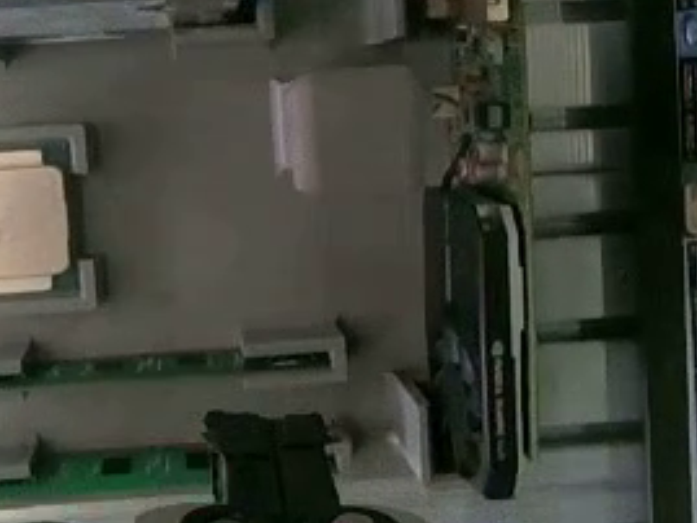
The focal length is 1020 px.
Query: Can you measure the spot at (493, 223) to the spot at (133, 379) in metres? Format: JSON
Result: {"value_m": 0.135}
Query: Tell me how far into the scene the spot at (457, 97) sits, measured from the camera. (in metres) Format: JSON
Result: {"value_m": 0.338}
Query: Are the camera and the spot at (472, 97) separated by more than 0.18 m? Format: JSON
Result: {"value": true}
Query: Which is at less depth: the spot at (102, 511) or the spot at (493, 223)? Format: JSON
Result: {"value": "spot at (493, 223)"}
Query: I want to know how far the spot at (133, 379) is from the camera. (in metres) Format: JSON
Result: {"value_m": 0.352}
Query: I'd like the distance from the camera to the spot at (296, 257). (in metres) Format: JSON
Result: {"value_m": 0.372}
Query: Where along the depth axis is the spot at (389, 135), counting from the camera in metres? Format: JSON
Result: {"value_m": 0.232}
